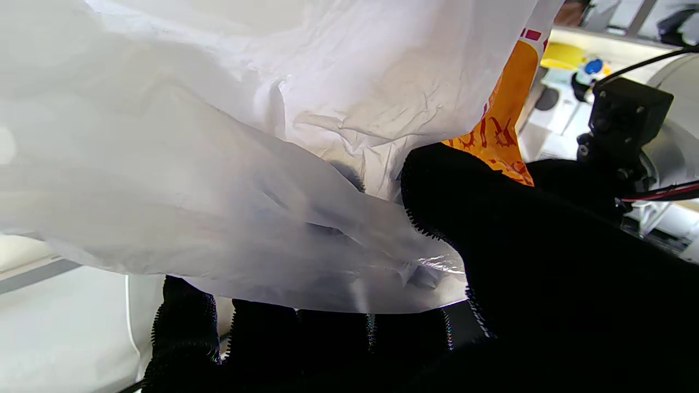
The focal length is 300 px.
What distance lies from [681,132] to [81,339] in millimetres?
936

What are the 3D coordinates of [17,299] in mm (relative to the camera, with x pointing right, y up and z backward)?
(-498, -157, -452)

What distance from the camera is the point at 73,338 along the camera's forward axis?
58.3cm

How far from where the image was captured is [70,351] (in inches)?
23.53

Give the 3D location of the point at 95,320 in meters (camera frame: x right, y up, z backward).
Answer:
(-0.494, -0.248, -0.600)

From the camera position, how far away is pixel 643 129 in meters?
0.208

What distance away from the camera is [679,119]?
22.2 cm

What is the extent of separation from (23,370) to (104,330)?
0.432 feet

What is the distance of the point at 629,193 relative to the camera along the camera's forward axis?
0.236 metres

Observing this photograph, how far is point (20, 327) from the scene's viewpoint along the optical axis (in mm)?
486

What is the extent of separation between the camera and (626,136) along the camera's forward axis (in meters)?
0.218

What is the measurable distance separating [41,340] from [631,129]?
34.41 inches

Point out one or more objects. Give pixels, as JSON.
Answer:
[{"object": "film", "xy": [218, 136]}]

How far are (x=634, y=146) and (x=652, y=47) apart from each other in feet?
4.801

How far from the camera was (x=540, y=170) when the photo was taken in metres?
0.256
